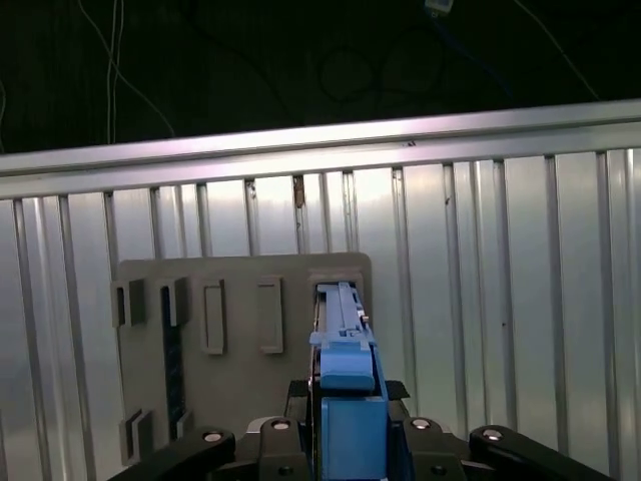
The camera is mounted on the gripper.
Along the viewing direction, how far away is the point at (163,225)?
The depth is 329 millimeters.
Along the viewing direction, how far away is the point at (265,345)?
The depth is 314 millimeters.
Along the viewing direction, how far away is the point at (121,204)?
The depth is 330 millimeters.
